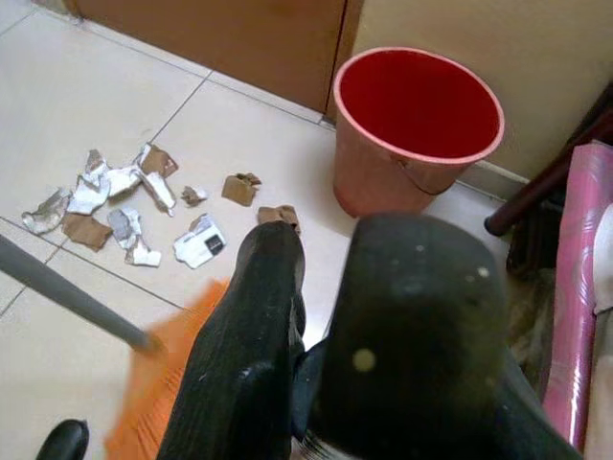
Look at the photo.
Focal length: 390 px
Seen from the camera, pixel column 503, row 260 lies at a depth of 87.7 centimeters.
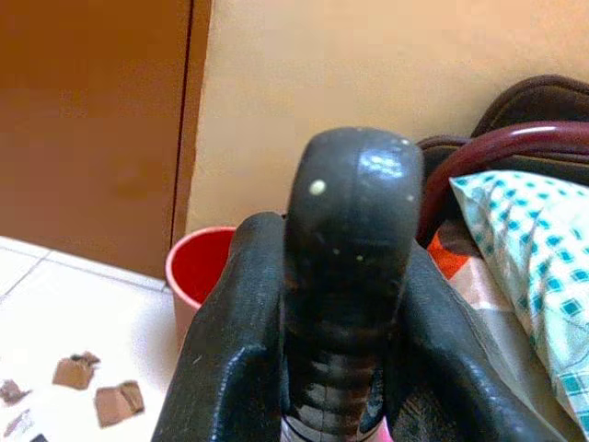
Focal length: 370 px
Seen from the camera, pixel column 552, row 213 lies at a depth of 46.0 centimeters.
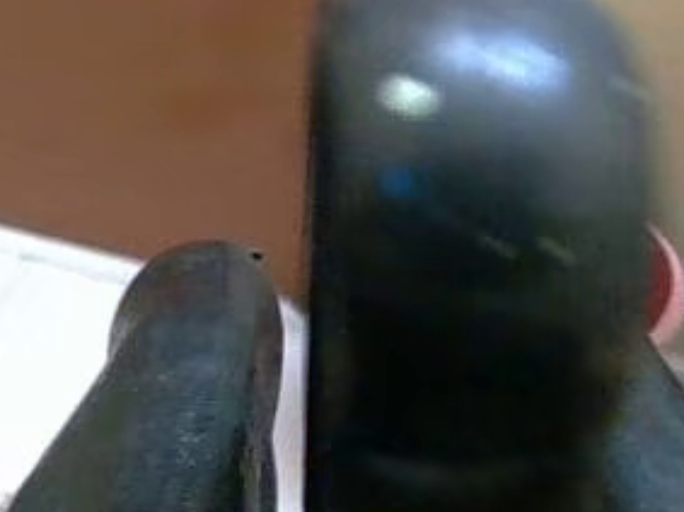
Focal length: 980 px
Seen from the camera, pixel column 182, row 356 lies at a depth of 7.1 centimeters.
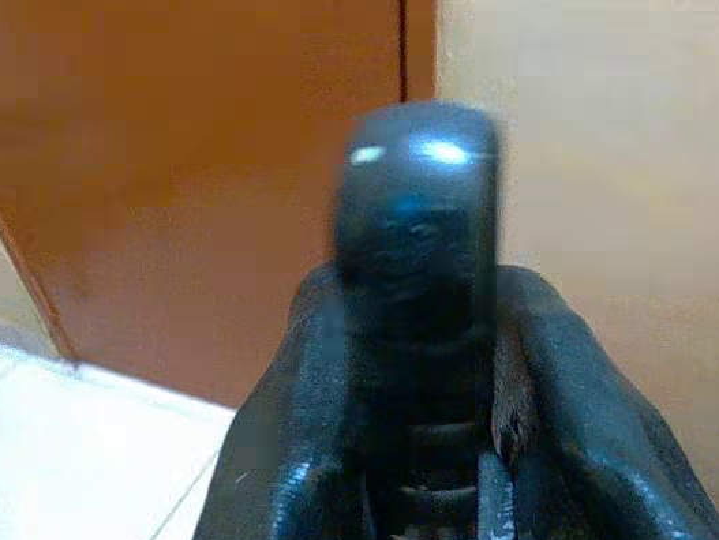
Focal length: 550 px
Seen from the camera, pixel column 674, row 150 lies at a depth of 49.1 centimeters.
